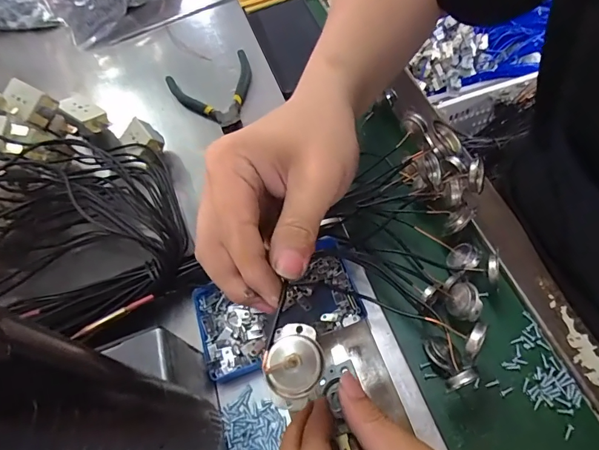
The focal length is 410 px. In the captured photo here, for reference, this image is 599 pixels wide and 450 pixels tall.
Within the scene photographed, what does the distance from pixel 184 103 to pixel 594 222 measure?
0.391 metres

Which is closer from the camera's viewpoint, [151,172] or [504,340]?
[504,340]

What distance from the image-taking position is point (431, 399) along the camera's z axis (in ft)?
0.911

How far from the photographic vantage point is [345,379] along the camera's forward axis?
0.219 meters

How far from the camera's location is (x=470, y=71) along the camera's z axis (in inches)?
41.05

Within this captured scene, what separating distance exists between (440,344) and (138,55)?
0.699 m

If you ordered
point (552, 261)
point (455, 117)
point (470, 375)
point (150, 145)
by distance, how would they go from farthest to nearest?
point (455, 117) > point (150, 145) > point (552, 261) > point (470, 375)

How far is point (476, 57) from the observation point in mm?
1053

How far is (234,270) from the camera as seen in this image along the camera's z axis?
20.9 cm

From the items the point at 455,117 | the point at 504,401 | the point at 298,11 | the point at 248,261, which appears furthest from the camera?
the point at 455,117

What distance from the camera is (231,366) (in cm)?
28.3

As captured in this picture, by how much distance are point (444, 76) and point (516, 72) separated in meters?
0.195

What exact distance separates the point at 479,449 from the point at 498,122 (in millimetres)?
979

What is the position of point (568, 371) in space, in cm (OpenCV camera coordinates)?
(18.6, 10.1, 26.7)

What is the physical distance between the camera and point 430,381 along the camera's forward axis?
0.281 m

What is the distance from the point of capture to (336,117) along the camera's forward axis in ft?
0.753

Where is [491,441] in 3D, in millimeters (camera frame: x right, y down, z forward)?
(126, 142, 258)

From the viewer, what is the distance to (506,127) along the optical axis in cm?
101.3

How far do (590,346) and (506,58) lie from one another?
1.050m

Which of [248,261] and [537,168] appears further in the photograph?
[537,168]

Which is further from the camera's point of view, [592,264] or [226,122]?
[226,122]

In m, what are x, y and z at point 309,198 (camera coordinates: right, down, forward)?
(0.006, -0.014, 0.211)

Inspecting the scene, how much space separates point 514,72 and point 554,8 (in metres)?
0.900
